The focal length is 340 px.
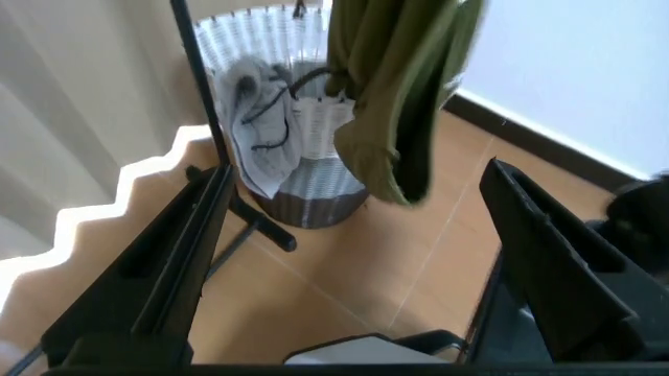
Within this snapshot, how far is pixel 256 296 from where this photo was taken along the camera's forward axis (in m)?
0.82

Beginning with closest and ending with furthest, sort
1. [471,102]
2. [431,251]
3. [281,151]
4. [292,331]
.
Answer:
[281,151] → [292,331] → [431,251] → [471,102]

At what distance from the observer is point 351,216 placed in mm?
960

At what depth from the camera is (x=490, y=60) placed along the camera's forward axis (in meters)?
1.10

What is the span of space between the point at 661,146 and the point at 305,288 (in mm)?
1076

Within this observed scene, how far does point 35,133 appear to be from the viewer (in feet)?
2.18

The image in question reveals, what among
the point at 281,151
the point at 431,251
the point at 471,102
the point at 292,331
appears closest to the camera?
the point at 281,151

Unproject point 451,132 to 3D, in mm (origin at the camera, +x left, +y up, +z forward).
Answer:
(-429, 192, 1213)

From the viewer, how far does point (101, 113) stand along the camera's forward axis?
0.77 meters

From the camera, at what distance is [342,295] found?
2.747 ft

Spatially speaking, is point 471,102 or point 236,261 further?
point 471,102

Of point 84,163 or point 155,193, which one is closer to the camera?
point 84,163

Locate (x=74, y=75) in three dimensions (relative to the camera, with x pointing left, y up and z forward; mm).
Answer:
(514, 220, 679)

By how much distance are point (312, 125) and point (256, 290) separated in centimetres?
45.2

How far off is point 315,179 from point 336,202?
12.0 centimetres

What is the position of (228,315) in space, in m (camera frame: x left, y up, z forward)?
(0.237, -0.303, 0.785)

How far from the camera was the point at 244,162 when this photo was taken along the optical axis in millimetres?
564

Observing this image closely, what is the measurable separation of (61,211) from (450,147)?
3.734ft

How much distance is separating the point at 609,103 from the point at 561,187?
0.28 m

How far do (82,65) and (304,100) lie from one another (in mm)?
487

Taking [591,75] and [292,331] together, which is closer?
[292,331]

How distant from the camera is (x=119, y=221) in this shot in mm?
888

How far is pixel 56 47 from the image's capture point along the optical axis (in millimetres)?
630
